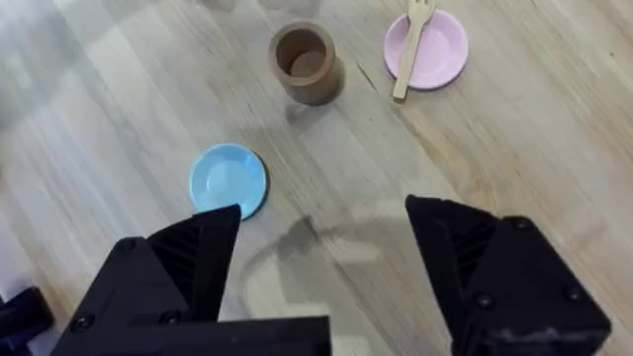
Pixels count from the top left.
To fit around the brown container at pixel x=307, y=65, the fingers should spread 2in.
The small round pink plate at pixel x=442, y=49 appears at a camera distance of 14in.
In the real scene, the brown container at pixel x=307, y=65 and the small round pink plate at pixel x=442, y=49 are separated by 5in, point to point.
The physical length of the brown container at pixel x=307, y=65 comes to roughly 3in.
